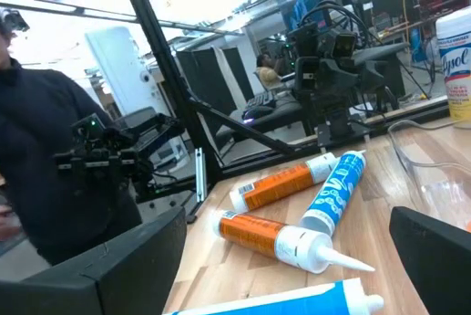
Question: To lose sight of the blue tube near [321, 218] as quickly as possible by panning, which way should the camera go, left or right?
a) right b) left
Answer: b) left

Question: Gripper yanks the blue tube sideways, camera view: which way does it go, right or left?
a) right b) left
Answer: b) left

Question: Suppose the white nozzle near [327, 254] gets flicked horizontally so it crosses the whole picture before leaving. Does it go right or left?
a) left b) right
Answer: a) left

